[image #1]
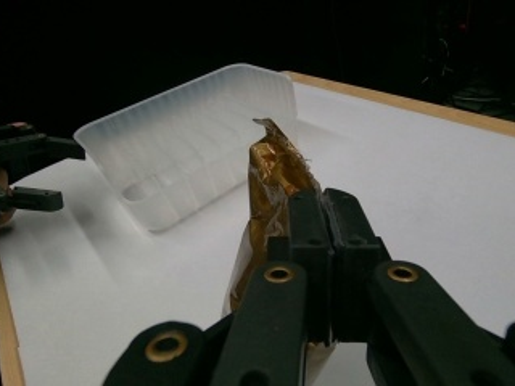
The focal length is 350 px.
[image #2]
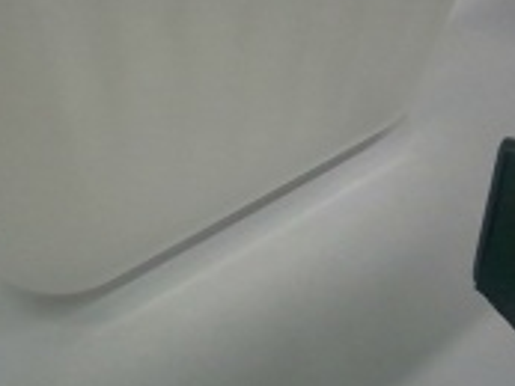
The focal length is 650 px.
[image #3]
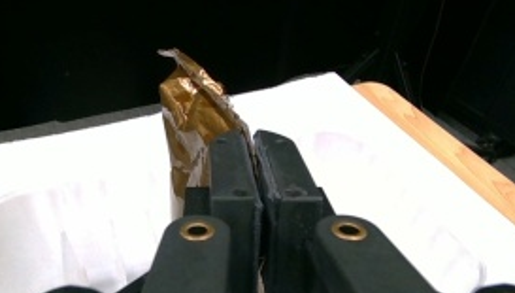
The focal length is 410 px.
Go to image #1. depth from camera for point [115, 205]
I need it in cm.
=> 44.7
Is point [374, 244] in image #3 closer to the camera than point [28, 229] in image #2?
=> yes
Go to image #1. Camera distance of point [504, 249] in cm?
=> 27.1
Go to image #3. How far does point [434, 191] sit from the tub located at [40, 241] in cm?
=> 32.0
